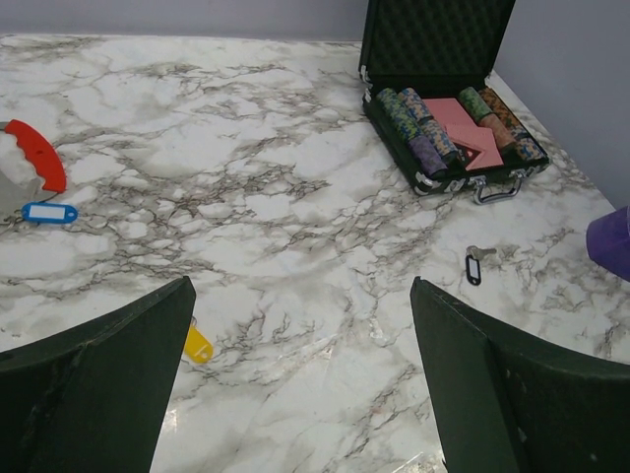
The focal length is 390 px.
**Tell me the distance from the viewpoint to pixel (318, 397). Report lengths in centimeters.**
Estimated at 38.4 cm.

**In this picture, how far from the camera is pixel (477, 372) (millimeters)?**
The camera is 90 mm from pixel (477, 372).

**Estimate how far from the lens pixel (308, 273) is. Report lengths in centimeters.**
45.5 cm, roughly.

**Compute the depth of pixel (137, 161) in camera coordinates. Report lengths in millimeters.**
Maybe 468 mm.

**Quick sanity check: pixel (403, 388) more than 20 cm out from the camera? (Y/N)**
Y

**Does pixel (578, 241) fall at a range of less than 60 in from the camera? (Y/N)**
Y

